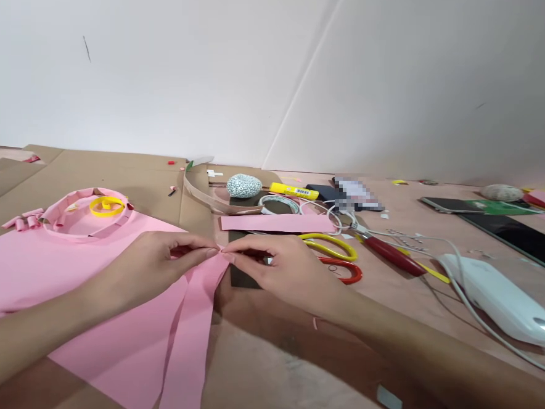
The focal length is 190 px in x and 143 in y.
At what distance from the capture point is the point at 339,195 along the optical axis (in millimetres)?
548

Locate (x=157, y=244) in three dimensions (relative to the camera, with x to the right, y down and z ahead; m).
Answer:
(-0.112, 0.054, 0.173)

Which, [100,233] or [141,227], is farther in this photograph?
[141,227]

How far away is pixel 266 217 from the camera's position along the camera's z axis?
0.397 m

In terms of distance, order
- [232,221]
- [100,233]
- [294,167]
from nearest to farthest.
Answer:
[100,233] < [232,221] < [294,167]

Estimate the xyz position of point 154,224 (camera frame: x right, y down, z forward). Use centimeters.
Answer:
(-19.7, 4.6, 29.3)

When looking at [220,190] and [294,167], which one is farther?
[294,167]

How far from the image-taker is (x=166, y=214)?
1.053ft

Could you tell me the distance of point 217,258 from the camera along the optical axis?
0.244m

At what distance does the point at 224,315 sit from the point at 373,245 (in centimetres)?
32.3

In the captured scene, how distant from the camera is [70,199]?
0.242 m

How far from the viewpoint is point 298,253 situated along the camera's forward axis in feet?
0.705

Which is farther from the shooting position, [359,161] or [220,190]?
[359,161]

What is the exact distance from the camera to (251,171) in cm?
57.7

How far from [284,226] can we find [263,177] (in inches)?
9.60

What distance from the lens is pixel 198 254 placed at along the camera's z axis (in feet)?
0.698

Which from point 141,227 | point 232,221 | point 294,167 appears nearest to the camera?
point 141,227

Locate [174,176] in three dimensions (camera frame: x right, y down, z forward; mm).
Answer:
(-231, -87, 421)

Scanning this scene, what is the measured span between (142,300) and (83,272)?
0.372 ft

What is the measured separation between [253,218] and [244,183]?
104mm

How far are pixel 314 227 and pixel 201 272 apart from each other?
0.814ft

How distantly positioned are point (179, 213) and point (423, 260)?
47.7 cm

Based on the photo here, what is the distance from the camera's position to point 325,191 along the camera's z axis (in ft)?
1.827
